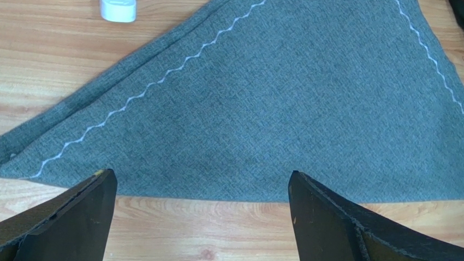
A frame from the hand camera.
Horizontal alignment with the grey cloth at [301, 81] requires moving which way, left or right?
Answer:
right
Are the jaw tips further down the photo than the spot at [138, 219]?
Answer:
no
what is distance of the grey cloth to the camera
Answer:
0.383 meters
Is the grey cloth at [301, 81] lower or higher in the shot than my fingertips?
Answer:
higher
